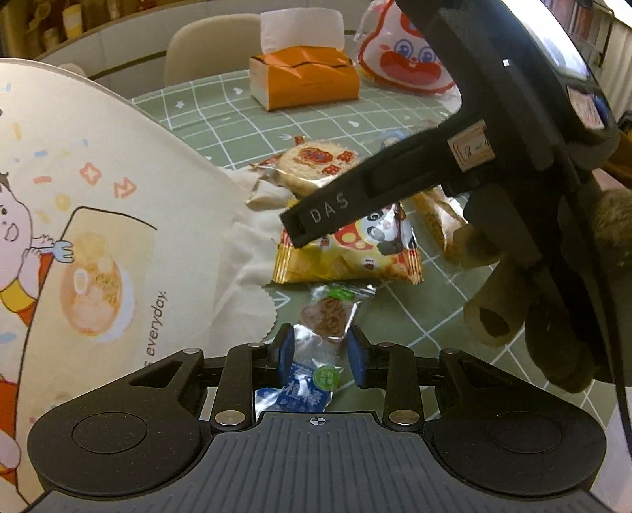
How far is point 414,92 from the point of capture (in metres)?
0.479

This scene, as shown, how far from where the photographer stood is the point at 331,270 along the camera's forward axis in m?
0.201

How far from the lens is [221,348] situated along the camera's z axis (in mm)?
167

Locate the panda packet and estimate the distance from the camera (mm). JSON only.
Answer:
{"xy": [367, 252], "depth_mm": 200}

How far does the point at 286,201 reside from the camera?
0.254m

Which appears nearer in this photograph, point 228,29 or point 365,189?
point 365,189

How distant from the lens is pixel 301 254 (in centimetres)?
20.4

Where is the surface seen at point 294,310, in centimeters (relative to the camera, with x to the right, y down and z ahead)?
(-1.5, 3.3, 19.6)

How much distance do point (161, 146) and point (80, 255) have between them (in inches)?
3.81

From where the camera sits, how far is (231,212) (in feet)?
0.727

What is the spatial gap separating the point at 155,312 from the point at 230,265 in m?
0.074

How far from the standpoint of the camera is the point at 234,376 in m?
0.079

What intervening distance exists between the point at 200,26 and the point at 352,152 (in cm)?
80.2

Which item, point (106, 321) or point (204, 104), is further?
point (204, 104)

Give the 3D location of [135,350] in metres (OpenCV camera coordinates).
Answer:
(-0.082, 0.041, 0.113)

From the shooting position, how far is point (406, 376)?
8.0cm

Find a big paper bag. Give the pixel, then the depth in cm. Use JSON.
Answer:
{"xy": [98, 236], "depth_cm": 11.2}

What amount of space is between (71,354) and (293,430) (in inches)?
3.80
